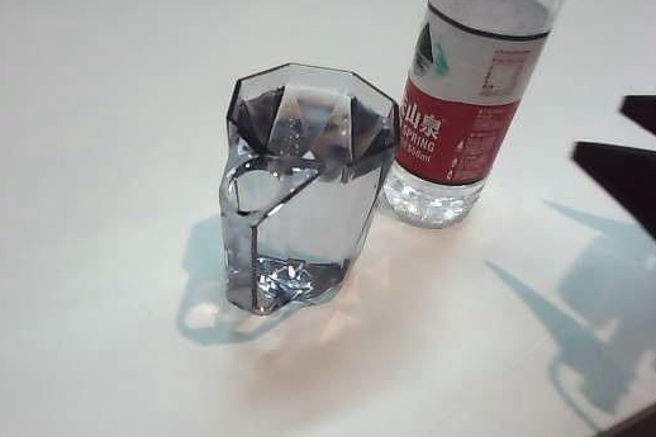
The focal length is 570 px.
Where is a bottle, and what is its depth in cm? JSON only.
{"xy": [486, 22], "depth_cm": 27.7}
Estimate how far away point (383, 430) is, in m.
0.275
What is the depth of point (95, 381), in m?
0.274
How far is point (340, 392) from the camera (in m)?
0.286
